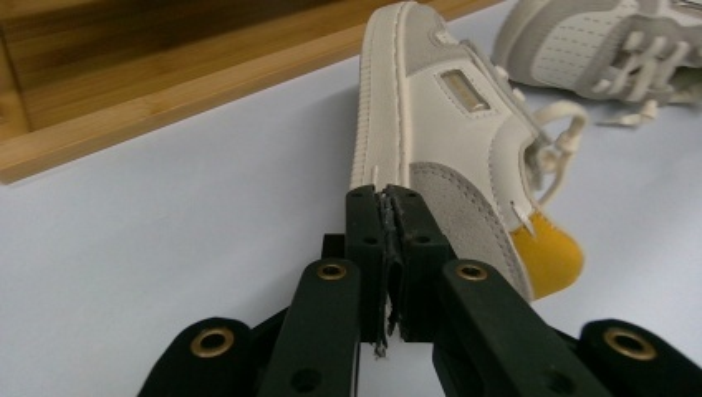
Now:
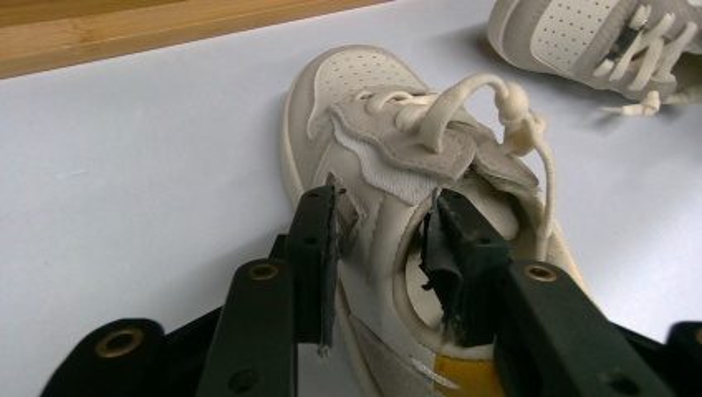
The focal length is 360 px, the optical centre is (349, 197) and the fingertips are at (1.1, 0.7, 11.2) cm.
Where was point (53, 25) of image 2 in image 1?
[130, 104]
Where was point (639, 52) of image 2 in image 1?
[635, 69]
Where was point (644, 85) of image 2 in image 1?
[641, 96]
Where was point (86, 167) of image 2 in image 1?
[168, 212]
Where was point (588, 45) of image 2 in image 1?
[585, 67]
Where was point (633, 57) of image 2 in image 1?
[629, 73]
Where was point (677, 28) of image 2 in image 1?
[669, 49]
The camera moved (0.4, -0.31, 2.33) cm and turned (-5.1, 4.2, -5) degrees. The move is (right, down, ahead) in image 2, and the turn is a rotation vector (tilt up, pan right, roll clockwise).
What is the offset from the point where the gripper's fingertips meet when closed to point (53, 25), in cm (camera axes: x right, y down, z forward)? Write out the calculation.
Same point in image 1: (130, 104)
Lens distortion: small
Without the rotation = (130, 104) rotated by (5.1, -4.2, 5) degrees = (96, 42)
Shift in x = 96 − 53 = 43 px
Pixels from centre = 96 − 349 = -253 px
Depth = (focal length × move right − pixels from centre × move ahead) ÷ shift = (360 × 0.4 − (-253) × 2.33) ÷ 43 = (144 − (-589.49)) ÷ 43 = 733.49 ÷ 43 = 17.1 cm
Right of the camera = (x − centre x) × depth ÷ focal length = (53 − 349) × 17.1 ÷ 360 = -14.1 cm
Down from the camera = (y − centre y) × depth ÷ focal length = (25 − 197) × 17.1 ÷ 360 = -8.2 cm
Offset = (right, down, depth) − fingertips = (-14.1, -8.2, 17.1) − (1.1, 0.7, 11.2) = (-15.2, -8.9, 5.9) cm
Between the fingers? no
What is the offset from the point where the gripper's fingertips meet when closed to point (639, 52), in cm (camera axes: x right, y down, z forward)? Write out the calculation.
Same point in image 1: (635, 69)
Lens distortion: small
Without the rotation = (635, 69) rotated by (5.1, -4.2, 5) degrees = (613, 64)
Shift in x = 613 − 639 = -26 px
Pixels from centre = 613 − 349 = 264 px
Depth = (focal length × move right − pixels from centre × move ahead) ÷ shift = (360 × 0.4 − 264 × 2.33) ÷ (-26) = (144 − 615.12) ÷ (-26) = -471.12 ÷ (-26) = 18.1 cm
Right of the camera ≈ 14.8 cm
Down from the camera ≈ -7.4 cm
Offset = (right, down, depth) − fingertips = (14.8, -7.4, 18.1) − (1.1, 0.7, 11.2) = (13.7, -8.1, 6.9) cm
Between the fingers? no
